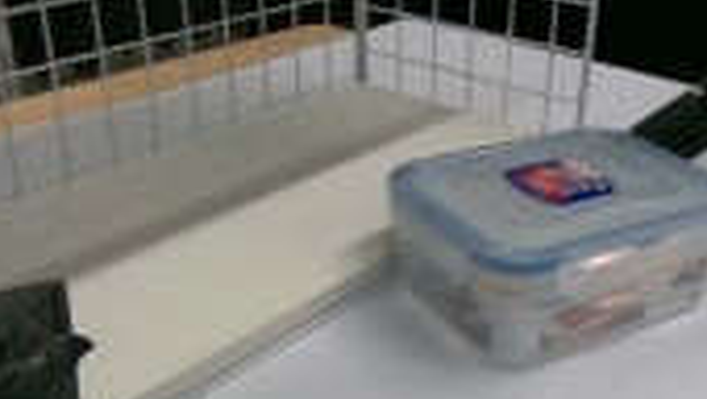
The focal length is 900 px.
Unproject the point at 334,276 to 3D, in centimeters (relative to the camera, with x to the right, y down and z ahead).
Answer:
(-0.7, 3.1, 35.9)

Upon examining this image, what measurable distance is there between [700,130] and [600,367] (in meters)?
0.140

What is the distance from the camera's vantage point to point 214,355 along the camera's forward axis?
31.1cm

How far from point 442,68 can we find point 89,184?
0.914ft

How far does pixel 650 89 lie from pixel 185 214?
351mm

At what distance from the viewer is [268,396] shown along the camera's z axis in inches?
12.15

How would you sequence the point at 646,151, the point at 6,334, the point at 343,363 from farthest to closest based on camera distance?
the point at 646,151 → the point at 343,363 → the point at 6,334

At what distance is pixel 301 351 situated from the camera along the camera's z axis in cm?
33.3

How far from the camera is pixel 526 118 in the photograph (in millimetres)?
545

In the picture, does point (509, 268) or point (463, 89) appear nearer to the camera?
point (509, 268)

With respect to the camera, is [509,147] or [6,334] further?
[509,147]

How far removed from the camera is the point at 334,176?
441mm

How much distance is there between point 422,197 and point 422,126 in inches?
6.79

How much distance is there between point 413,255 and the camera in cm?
35.0

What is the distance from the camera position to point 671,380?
0.316 meters

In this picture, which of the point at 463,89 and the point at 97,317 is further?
the point at 463,89

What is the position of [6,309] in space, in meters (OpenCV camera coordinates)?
(-0.032, 0.011, 0.086)

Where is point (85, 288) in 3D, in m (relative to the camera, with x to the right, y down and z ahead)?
(-0.101, 0.034, 0.346)

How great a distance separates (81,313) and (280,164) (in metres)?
0.150

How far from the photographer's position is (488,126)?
509 millimetres

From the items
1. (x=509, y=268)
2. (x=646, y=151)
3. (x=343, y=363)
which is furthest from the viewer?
(x=646, y=151)

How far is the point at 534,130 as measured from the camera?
52.7cm

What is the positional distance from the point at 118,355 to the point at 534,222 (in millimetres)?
152
